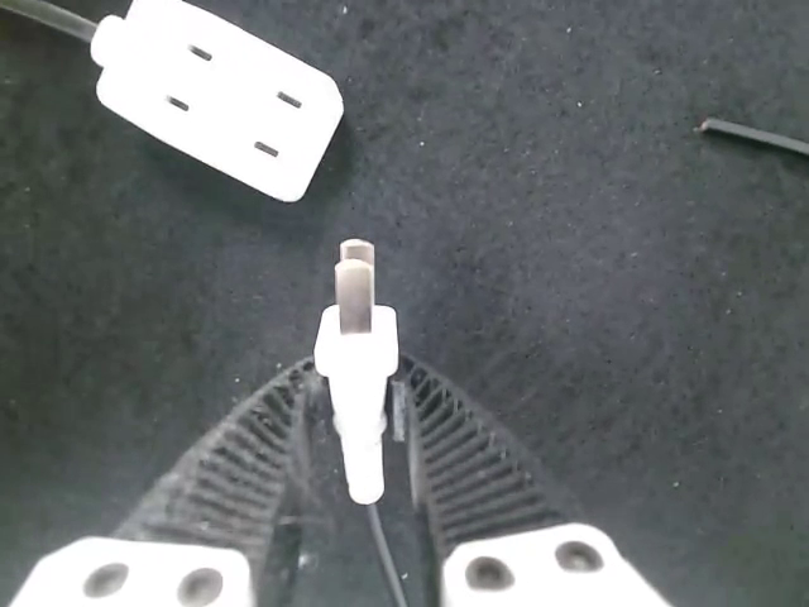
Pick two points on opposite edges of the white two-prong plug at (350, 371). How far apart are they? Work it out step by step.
Physical span ≈ 1.6 cm
Edges: (317, 371), (395, 371)
Span in the image = 395 - 317 = 78 px
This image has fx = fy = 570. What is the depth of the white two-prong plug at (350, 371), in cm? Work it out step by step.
Distance from the camera = focal length · physical span / span in the image = 570 · 1.6 / 78 = 11.7 cm
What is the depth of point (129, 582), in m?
0.070
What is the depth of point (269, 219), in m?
0.149
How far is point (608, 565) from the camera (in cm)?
7.4
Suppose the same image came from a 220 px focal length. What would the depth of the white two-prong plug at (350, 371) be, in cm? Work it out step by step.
Distance from the camera = focal length · physical span / span in the image = 220 · 1.6 / 78 = 4.5 cm
